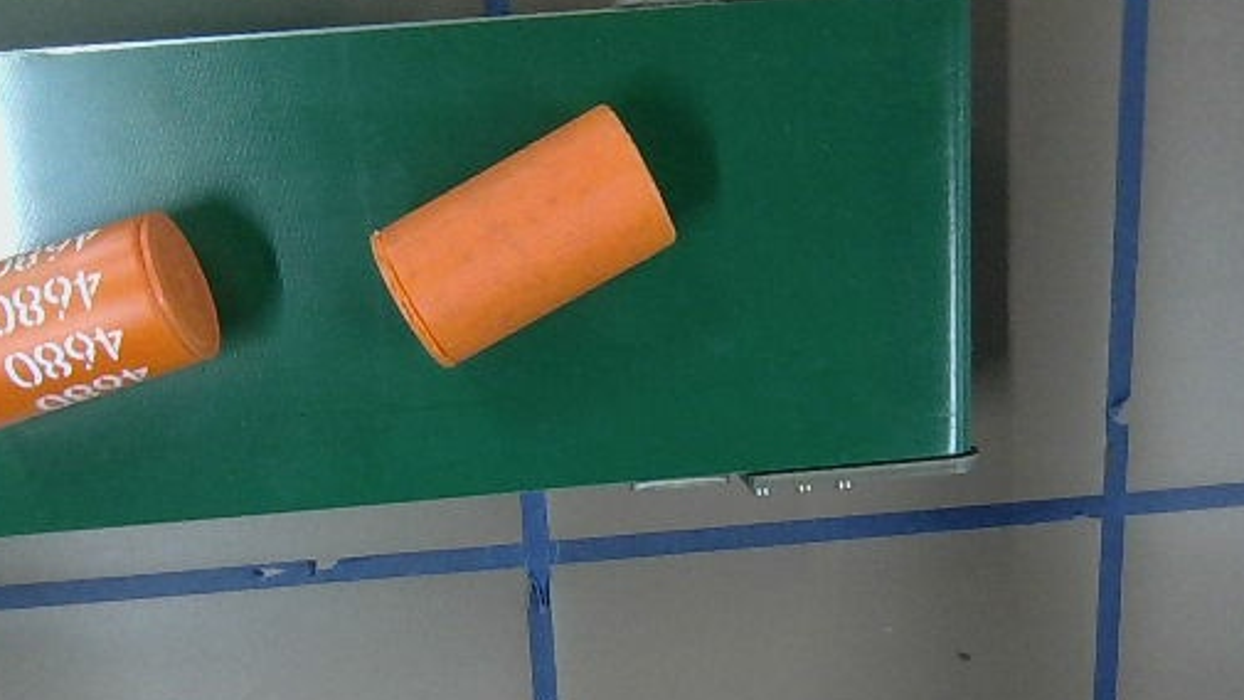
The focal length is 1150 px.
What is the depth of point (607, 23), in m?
0.35
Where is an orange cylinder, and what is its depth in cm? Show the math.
Position in the image: (565, 215)
Endpoints: (399, 307), (646, 169)
Apparent size = √((646 - 399)² + (307 - 169)²) = 283 px
Physical size ≈ 8.2 cm
Depth = focal length · physical size / apparent size = 1150 · 8.2 / 283 = 33.3 cm
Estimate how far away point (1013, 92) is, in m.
0.43
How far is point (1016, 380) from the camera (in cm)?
45.6
